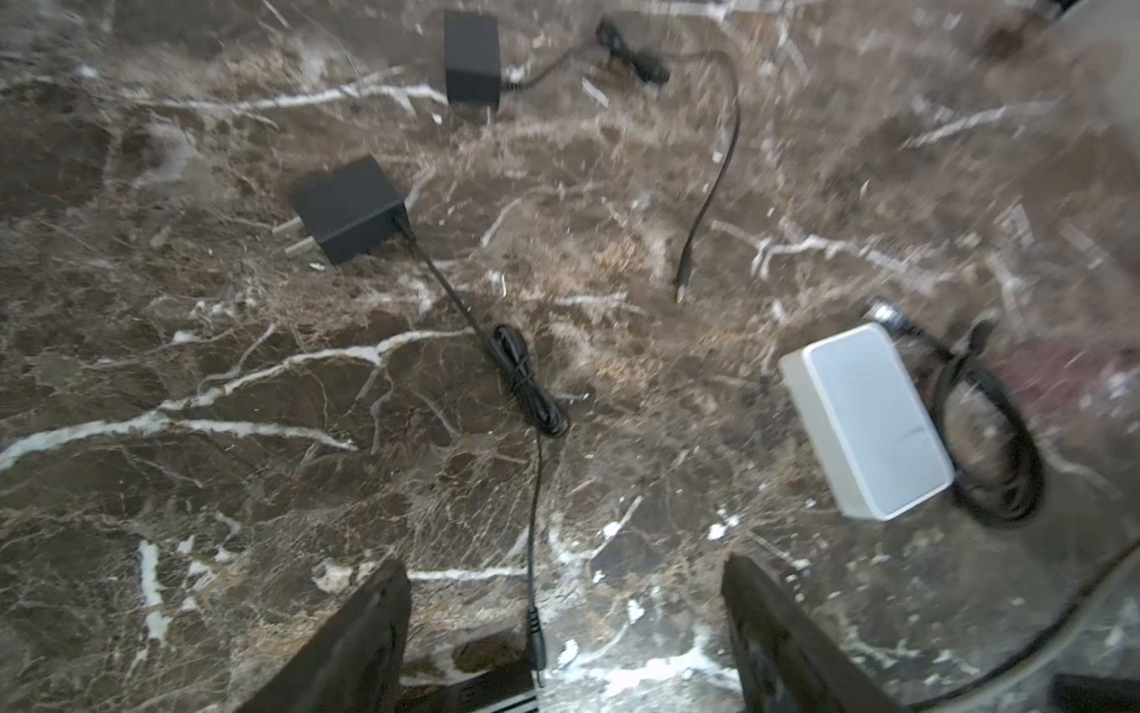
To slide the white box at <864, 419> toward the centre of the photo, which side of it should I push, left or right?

right

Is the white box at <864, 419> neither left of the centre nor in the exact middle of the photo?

yes

